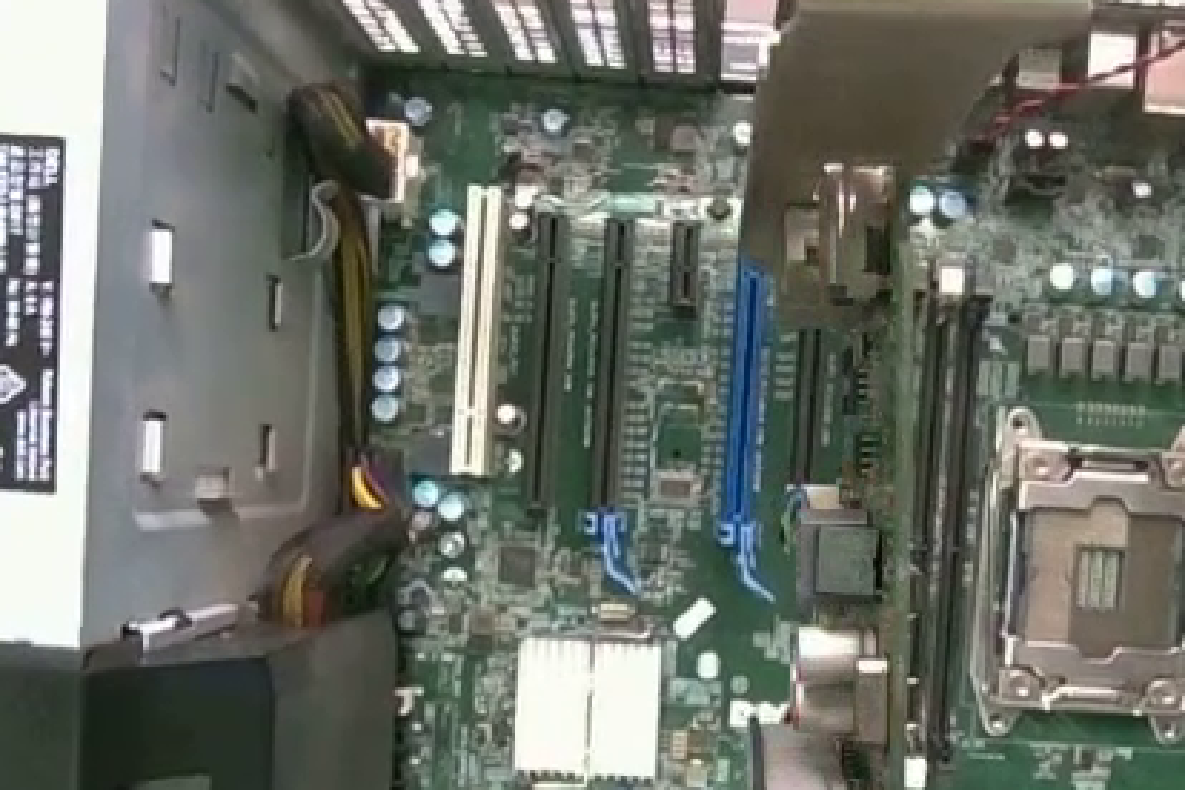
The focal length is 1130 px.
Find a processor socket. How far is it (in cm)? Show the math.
Pixel: (1097, 556)
Edge pixels: (1087, 711), (1104, 448)
Span in pixels = √((1104 - 1087)² + (711 - 448)²) = 264 px
Physical span ≈ 8.3 cm
Depth = focal length · physical span / span in pixels = 1130 · 8.3 / 264 = 35.5 cm
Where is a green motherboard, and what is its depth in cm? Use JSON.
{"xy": [1129, 241], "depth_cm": 35.4}
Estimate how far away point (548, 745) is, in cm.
34.7
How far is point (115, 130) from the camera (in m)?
0.21
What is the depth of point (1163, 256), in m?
0.35
